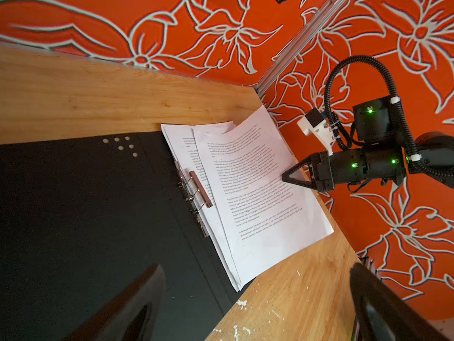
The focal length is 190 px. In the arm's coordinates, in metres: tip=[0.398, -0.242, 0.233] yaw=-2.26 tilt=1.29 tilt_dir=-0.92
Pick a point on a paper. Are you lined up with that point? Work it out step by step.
Paper: pixel (275, 220)
Spot straight below the gripper: (136, 319)
Gap right in the picture: about 0.226 m
Gap up in the picture: about 0.181 m
Picture right, in the arm's axes = (cos(yaw), sin(yaw)) = (cos(-2.26), sin(-2.26)) = (-0.636, -0.772)
Picture up, in the arm's axes = (-sin(yaw), cos(yaw)) = (0.772, -0.636)
Move = gap right * picture right + gap up * picture up = 0.226 * (-0.636, -0.772) + 0.181 * (0.772, -0.636) = (-0.004, -0.290) m
Goal = tip + move = (0.398, -0.242) + (-0.004, -0.290) = (0.394, -0.532) m
Length of the move = sqrt((-0.004)^2 + (-0.290)^2) = 0.290 m
Lined up (within 0.02 m)? 0.290 >= 0.02, so no
